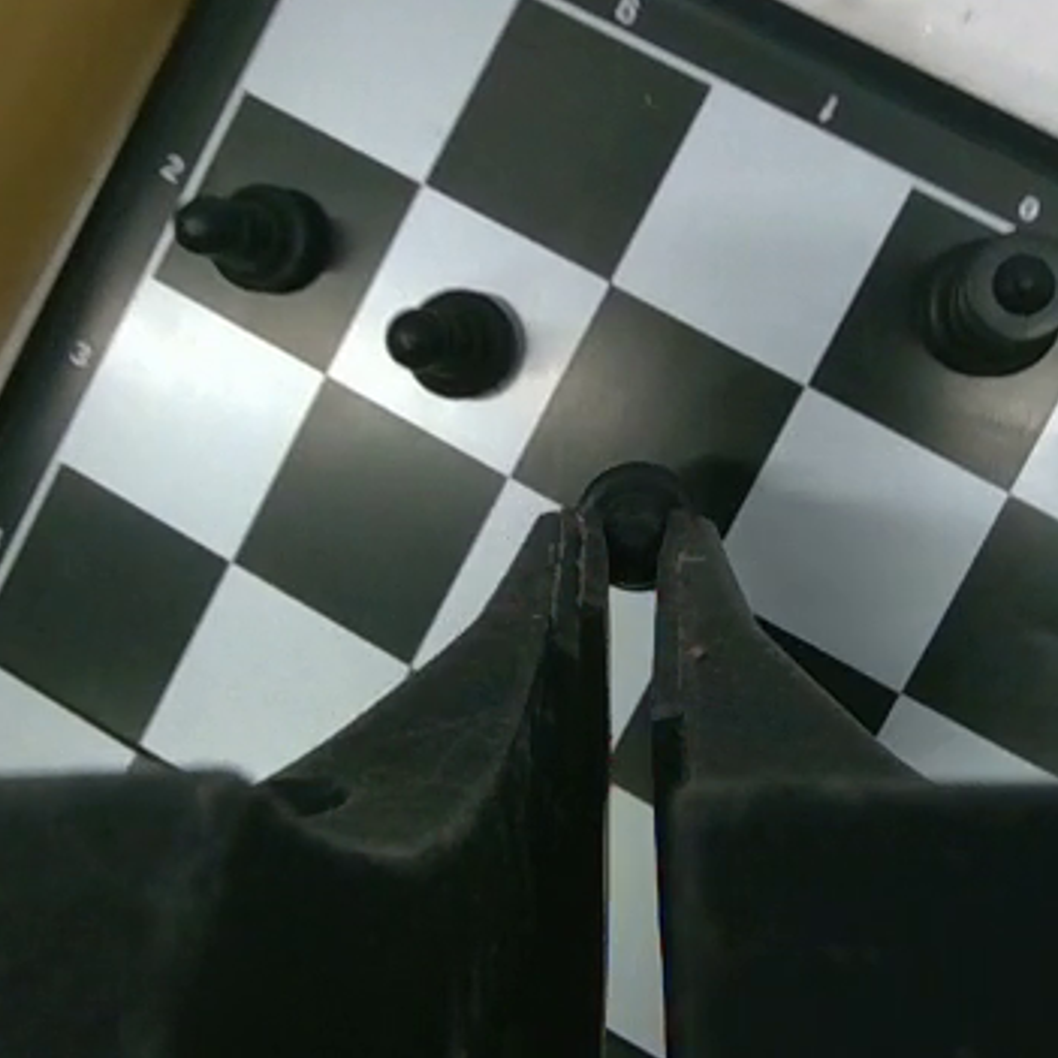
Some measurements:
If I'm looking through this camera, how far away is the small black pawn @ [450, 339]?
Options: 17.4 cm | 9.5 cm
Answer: 17.4 cm
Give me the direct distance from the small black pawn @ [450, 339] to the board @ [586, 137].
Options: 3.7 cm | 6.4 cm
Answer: 3.7 cm
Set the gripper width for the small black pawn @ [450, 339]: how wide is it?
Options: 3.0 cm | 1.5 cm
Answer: 1.5 cm
